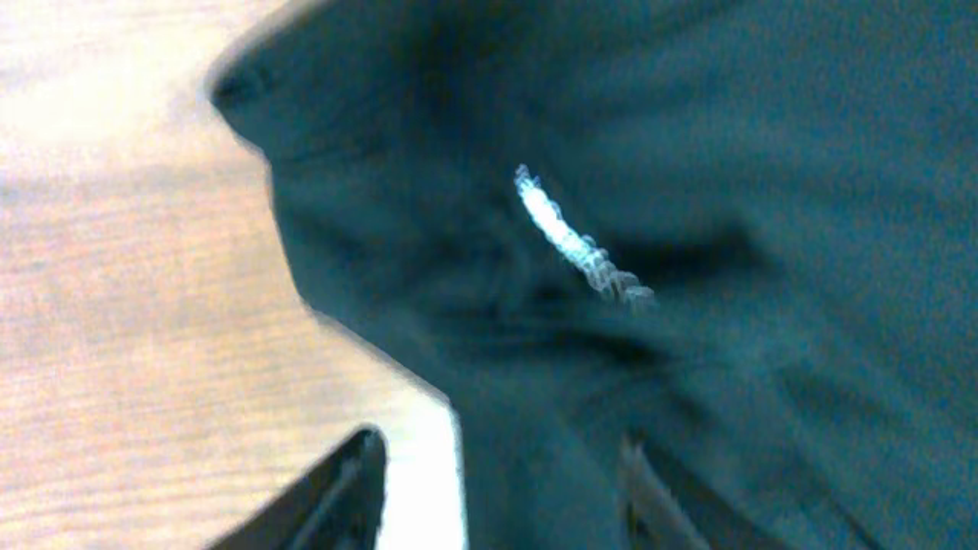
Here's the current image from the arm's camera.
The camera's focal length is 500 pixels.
Horizontal and vertical move so the jaws point at the black garment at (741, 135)?
Translate 113 mm right and 31 mm up.
I need the approach-axis distance from the fingertips to the black garment.
Close to 158 mm.
